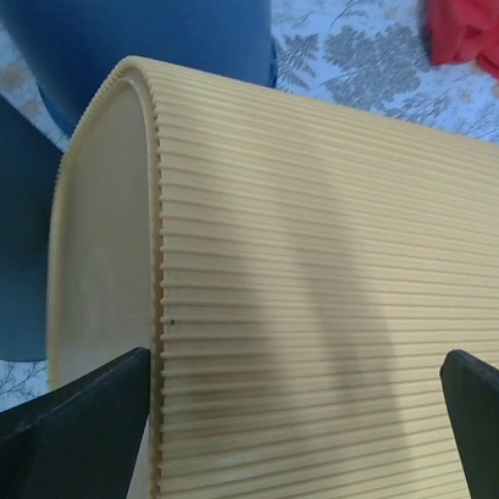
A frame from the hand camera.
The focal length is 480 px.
fingertips to the blue container near [72, 42] under 400 mm? (Y/N)
Y.
Work out how far the tan container near [300, 250] is from the camera's viewpoint. Use mm. Just the number.
165
